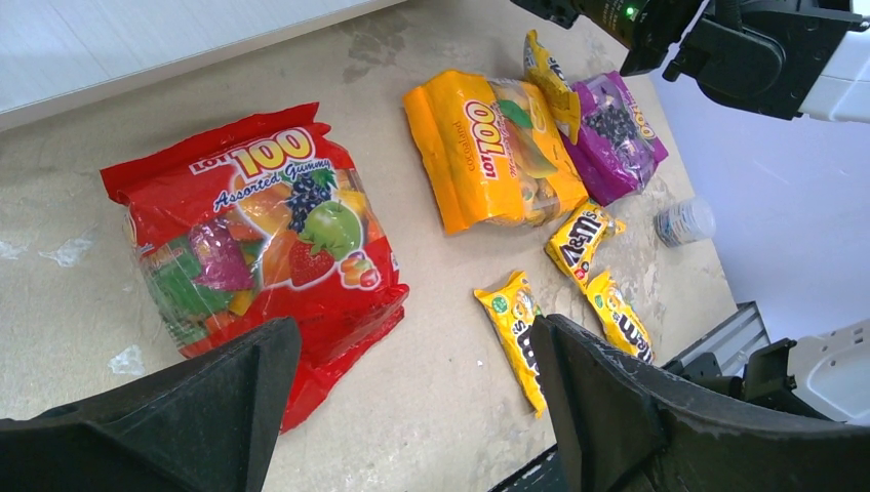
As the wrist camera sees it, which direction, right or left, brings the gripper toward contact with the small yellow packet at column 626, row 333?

Right

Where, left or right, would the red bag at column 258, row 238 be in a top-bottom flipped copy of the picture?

Left

